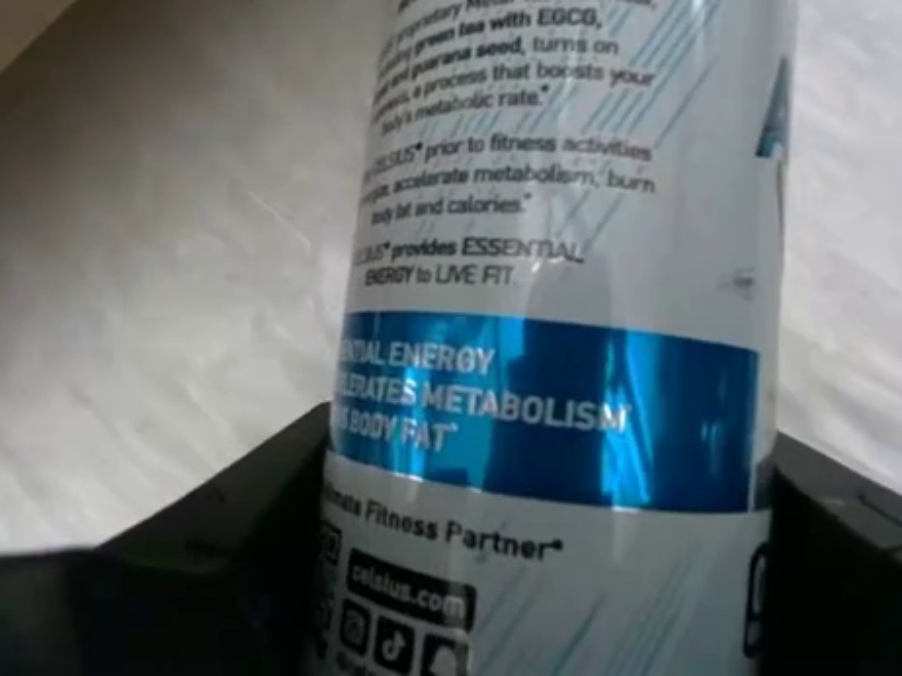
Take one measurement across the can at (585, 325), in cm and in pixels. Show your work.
True size ≈ 5.1 cm
Endpoints: (345, 314), (778, 335)
Size in pixels = √((778 - 345)² + (335 - 314)²) = 434 px
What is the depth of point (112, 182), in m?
0.126
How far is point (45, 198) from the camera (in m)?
0.126
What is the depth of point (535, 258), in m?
0.064
